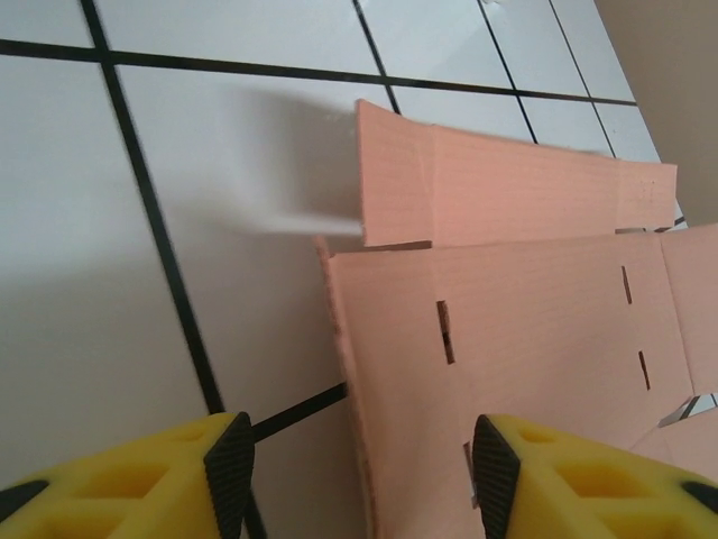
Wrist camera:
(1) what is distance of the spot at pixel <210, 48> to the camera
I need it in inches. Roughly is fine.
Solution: roughly 5 inches
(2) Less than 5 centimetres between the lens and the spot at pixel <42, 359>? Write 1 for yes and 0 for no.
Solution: 0
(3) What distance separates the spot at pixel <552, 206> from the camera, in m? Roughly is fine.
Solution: roughly 0.19 metres
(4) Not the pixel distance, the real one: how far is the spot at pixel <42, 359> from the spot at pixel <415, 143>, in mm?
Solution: roughly 105 millimetres
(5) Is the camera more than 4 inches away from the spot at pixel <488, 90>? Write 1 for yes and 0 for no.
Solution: 1
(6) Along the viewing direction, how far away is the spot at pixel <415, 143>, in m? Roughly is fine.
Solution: roughly 0.13 metres
